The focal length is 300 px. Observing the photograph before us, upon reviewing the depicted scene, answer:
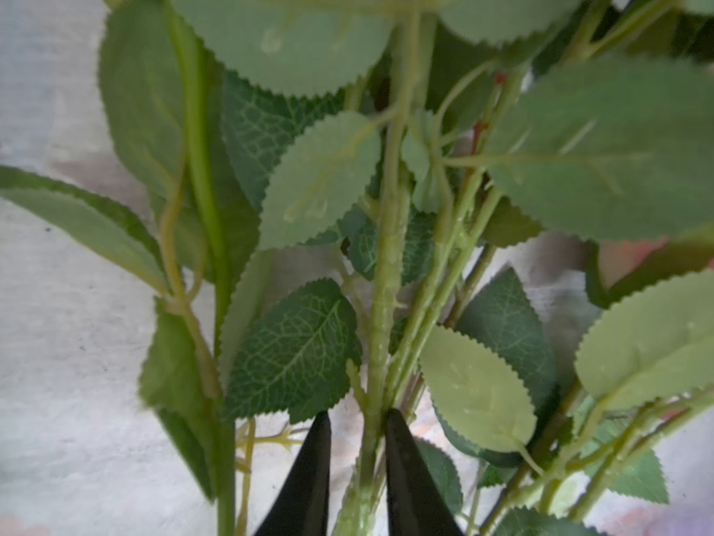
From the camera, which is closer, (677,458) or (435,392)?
(435,392)

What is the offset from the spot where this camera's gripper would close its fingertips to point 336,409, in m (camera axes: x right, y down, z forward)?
(-0.009, 0.002, 0.017)

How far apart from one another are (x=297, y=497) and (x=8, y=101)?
4.75 inches

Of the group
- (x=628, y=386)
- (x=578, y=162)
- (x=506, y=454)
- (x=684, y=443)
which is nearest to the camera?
(x=578, y=162)

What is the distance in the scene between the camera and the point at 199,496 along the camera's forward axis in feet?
0.365

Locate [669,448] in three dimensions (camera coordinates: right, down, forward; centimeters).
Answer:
(15.7, 8.4, 15.1)

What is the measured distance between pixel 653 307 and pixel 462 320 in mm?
53

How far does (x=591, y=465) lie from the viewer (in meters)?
0.123

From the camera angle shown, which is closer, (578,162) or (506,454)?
(578,162)

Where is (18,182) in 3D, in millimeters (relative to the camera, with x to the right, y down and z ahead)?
(-77, -18, 69)

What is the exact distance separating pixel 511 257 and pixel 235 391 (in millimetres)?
102

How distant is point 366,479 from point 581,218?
9.3 centimetres

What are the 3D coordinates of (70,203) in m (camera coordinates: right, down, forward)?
(-0.064, -0.014, 0.068)

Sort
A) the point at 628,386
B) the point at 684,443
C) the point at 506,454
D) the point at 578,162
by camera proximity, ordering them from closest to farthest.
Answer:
the point at 578,162 < the point at 628,386 < the point at 506,454 < the point at 684,443

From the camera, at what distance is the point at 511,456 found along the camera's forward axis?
0.113 metres

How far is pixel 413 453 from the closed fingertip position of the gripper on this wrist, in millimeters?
25

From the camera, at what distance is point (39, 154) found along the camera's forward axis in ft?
0.275

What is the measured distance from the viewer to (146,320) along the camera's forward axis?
9.7 cm

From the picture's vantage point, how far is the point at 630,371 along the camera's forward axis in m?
0.086

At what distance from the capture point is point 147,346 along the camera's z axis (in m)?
0.098

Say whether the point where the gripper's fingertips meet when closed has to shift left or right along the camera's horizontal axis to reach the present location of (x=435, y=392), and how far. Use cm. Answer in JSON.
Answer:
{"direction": "right", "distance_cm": 2.4}

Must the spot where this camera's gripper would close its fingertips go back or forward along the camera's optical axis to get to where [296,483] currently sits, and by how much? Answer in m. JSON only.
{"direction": "back", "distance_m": 0.029}

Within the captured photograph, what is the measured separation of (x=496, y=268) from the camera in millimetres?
114

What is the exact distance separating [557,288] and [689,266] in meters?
0.044

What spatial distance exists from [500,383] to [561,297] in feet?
0.170

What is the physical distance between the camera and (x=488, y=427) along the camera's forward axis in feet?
0.319
